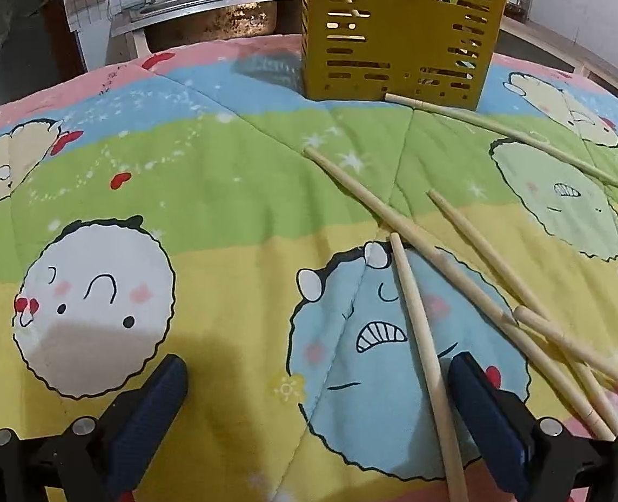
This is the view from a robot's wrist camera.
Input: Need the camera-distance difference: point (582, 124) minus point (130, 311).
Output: 12.6 centimetres
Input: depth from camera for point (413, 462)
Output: 8.8 centimetres
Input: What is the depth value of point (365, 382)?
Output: 10.7 centimetres
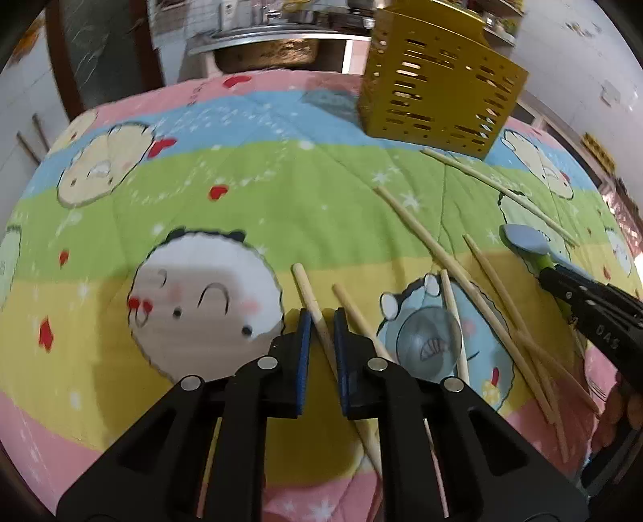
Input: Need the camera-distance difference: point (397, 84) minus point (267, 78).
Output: -9.4 centimetres
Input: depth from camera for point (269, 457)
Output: 8.5 centimetres
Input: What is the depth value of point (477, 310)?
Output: 12.9 centimetres
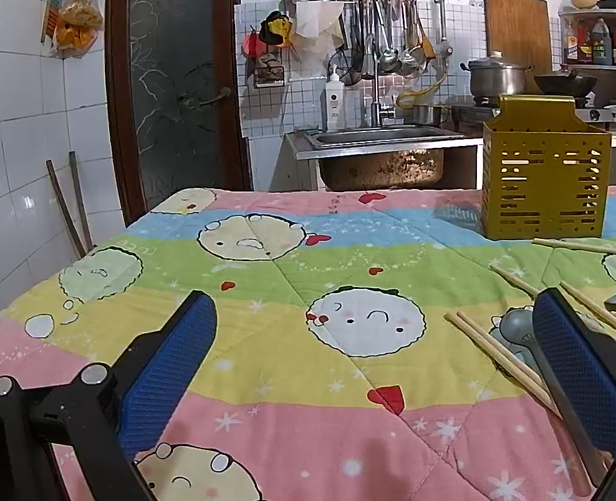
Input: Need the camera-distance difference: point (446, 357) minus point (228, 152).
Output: -140.6 centimetres
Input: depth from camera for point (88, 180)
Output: 161.2 centimetres
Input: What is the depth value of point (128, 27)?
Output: 139.1 centimetres
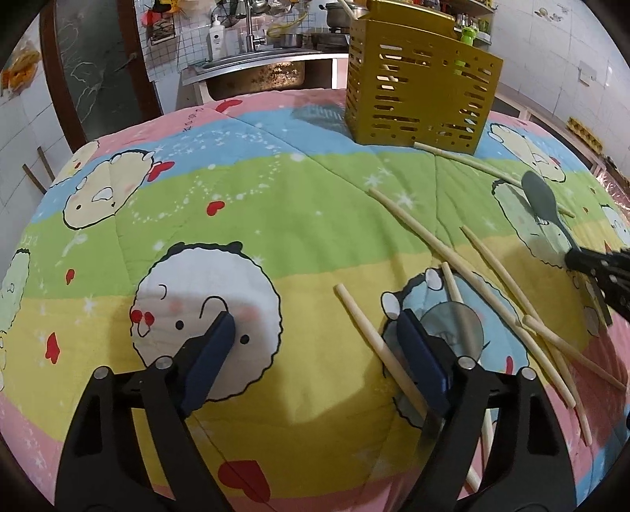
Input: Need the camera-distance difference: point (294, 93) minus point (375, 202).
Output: 13.2 centimetres
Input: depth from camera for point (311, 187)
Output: 17.5 centimetres
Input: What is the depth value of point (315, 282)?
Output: 13.0 centimetres
